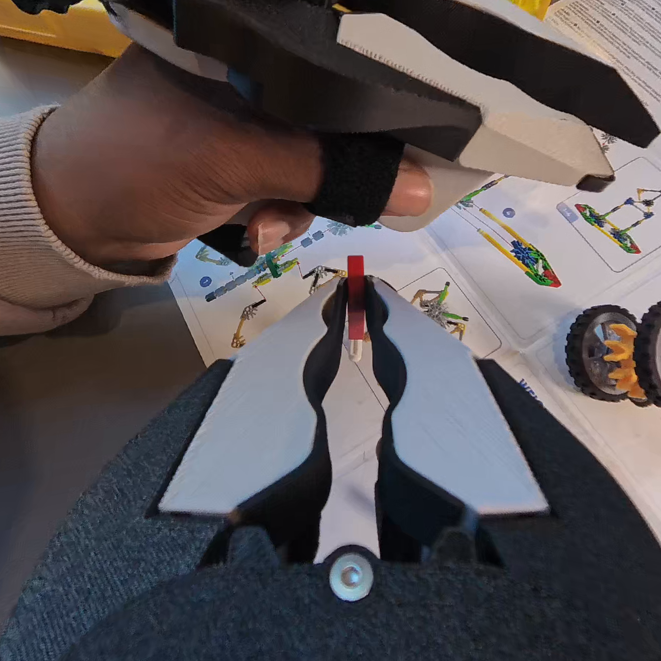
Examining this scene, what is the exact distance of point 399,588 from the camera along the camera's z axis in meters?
0.051

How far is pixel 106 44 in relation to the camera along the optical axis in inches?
11.16

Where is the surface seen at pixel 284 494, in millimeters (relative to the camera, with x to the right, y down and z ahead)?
(-7, 28, 68)

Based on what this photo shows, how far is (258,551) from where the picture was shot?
0.193 ft

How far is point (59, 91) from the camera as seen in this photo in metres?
0.306

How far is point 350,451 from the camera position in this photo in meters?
0.193

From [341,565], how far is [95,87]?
143 mm

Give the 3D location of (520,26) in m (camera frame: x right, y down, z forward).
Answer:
(0.055, -0.087, 0.108)

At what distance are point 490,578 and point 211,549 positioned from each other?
1.55 inches

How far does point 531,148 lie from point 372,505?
0.157 meters

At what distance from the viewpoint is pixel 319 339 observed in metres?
0.102

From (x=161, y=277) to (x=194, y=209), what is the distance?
0.057 meters

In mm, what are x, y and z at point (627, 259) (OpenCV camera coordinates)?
(163, -39, 204)

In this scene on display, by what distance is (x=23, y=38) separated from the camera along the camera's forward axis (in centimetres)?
30.9

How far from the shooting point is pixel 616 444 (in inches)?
6.96

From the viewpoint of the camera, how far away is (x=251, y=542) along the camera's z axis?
6.0 cm
